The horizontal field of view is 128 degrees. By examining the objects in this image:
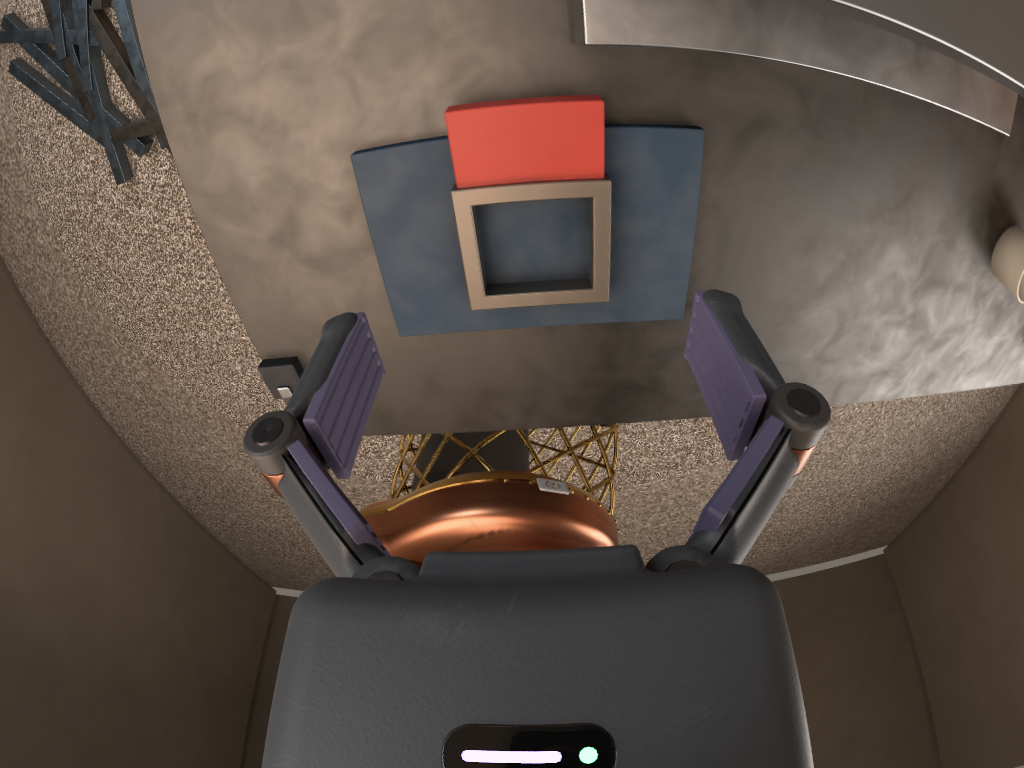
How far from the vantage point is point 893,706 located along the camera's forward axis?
2165 millimetres

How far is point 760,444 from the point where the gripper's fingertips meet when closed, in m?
0.075

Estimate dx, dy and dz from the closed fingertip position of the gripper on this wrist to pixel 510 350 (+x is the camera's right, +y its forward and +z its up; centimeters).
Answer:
(-0.7, 36.9, 2.1)

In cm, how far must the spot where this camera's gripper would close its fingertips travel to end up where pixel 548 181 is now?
25.1

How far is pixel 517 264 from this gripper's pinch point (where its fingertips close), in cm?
29.4

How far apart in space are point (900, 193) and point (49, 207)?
2.460 m

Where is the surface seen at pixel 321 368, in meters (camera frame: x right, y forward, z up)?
(-0.049, 0.111, 0.004)

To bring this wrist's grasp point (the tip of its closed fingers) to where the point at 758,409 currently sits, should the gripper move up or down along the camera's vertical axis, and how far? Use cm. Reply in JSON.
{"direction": "down", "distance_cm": 2.2}

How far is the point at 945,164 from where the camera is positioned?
30.1 centimetres

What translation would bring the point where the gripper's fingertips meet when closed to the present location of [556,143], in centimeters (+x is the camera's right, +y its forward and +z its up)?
(2.8, 18.1, 16.8)

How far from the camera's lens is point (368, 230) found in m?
0.404

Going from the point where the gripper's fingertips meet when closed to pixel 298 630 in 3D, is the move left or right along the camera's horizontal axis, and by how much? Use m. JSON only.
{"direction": "left", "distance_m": 0.034}

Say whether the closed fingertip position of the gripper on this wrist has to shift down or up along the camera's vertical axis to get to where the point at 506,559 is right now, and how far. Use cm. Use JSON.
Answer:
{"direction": "down", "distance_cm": 4.1}

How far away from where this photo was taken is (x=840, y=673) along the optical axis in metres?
2.549

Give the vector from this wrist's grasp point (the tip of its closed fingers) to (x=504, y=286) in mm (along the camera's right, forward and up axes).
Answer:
(-13, 287, 75)

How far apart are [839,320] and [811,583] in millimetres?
4020

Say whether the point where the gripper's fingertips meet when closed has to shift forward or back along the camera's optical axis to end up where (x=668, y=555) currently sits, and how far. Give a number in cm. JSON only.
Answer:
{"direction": "back", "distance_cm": 6.8}

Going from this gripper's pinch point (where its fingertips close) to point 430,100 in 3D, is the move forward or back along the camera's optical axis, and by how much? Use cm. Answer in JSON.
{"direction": "forward", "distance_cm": 18.6}

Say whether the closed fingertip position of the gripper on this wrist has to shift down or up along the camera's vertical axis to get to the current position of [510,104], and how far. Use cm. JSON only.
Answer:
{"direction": "up", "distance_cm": 19.0}

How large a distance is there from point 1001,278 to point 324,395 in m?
0.770
